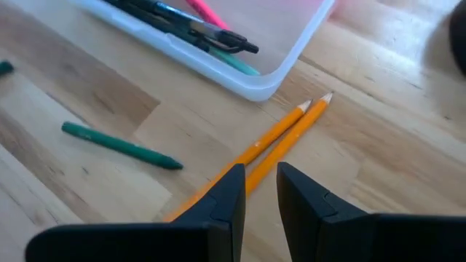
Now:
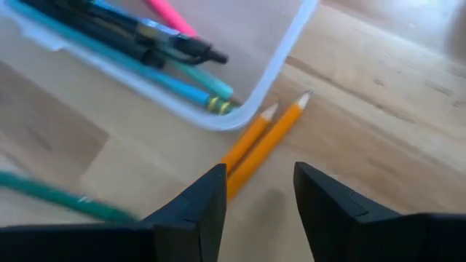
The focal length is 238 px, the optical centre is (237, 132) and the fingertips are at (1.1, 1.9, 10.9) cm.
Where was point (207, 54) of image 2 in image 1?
[243, 45]
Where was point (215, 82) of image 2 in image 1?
[247, 65]
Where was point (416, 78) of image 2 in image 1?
[396, 77]
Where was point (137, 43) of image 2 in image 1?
[190, 34]
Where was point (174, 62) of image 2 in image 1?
[216, 50]
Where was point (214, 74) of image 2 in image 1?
[245, 61]
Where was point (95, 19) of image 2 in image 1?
[157, 17]
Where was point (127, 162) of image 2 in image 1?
[172, 123]
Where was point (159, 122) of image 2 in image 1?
[200, 94]
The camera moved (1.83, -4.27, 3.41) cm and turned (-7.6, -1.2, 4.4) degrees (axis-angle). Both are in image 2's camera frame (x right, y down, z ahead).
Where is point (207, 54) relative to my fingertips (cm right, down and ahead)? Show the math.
In image 1: (243, 45)
Lens distortion: small
Without the rotation = (243, 45) rotated by (7.6, 1.2, -4.4) degrees = (240, 7)
Shift in y = 7 - 54 = -47 px
Pixels from centre = 7 - 132 = -125 px
Depth = (focal length × move down - pixels from centre × move ahead) / shift = (238 × (-4.27) - (-125) × 3.41) / (-47) = (-1016.26 - (-426.25)) / (-47) = -590.01 / (-47) = 12.6 cm
Right of the camera = (x - centre x) × depth / focal length = (207 - 237) × 12.6 / 238 = -1.6 cm
Down from the camera = (y - centre y) × depth / focal length = (54 - 132) × 12.6 / 238 = -4.1 cm
From the fingertips = (right, down, depth) - fingertips = (-1.6, -4.1, 12.6) - (1.1, 1.9, 10.9) = (-2.7, -6.0, 1.7) cm
Is that point where the fingertips would close? no
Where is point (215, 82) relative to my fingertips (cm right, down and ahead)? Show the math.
In image 1: (247, 65)
Lens distortion: small
Without the rotation = (247, 65) rotated by (7.6, 1.2, -4.4) degrees = (246, 29)
Shift in y = 29 - 82 = -53 px
Pixels from centre = 29 - 132 = -103 px
Depth = (focal length × move down - pixels from centre × move ahead) / shift = (238 × (-4.27) - (-103) × 3.41) / (-53) = (-1016.26 - (-351.23)) / (-53) = -665.03 / (-53) = 12.5 cm
Right of the camera = (x - centre x) × depth / focal length = (215 - 237) × 12.5 / 238 = -1.2 cm
Down from the camera = (y - centre y) × depth / focal length = (82 - 132) × 12.5 / 238 = -2.6 cm
From the fingertips = (right, down, depth) - fingertips = (-1.2, -2.6, 12.5) - (1.1, 1.9, 10.9) = (-2.3, -4.5, 1.6) cm
Is that point where the fingertips would close? no
